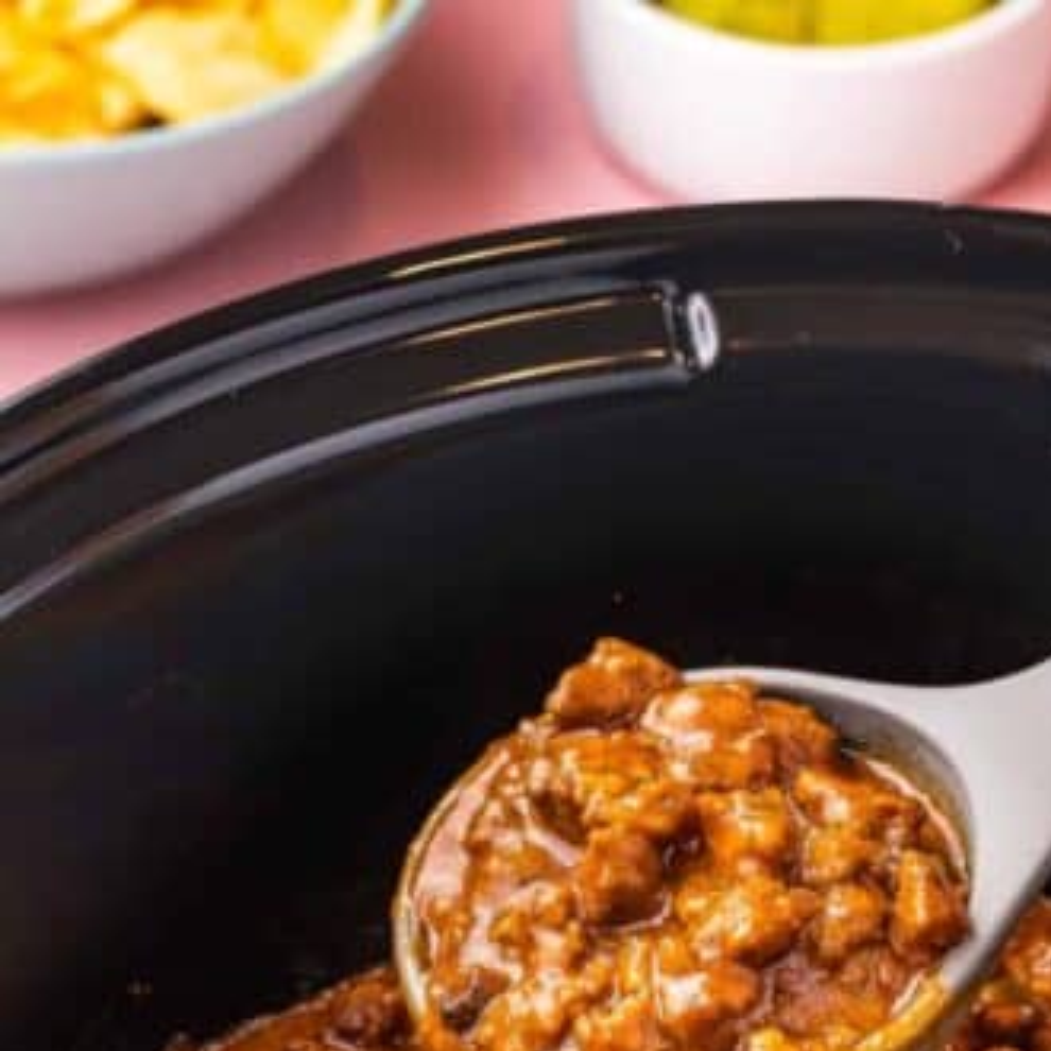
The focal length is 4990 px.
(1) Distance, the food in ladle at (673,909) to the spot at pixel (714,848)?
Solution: 1.2cm.
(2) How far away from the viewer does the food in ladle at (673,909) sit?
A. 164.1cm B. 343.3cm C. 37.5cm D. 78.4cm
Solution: D. 78.4cm
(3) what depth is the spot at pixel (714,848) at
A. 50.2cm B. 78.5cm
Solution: B. 78.5cm
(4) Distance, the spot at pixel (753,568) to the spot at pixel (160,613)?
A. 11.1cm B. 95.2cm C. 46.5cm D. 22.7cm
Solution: A. 11.1cm
